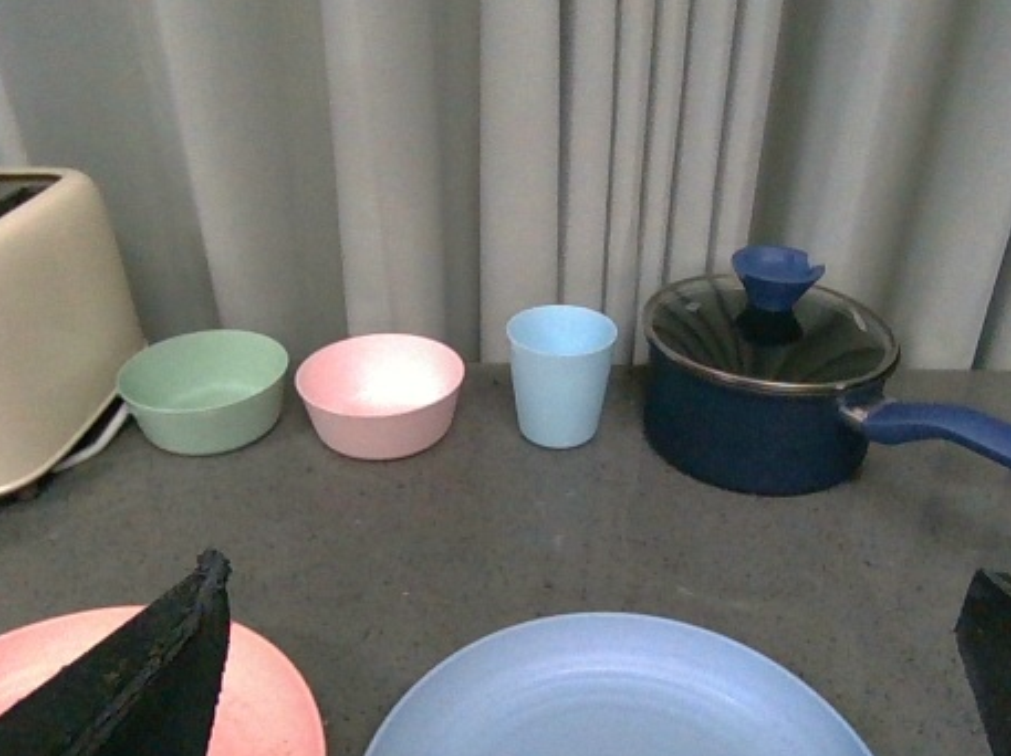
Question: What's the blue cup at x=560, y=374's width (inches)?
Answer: roughly 2.6in

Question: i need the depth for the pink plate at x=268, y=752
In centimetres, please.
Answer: roughly 37.8cm

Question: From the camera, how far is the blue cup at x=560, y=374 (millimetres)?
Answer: roughly 585mm

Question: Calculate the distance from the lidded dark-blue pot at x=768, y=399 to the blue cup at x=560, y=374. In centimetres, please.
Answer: roughly 13.5cm

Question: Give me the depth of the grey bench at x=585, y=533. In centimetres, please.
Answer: roughly 54.1cm

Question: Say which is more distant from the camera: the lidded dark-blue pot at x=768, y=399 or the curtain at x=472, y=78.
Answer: the curtain

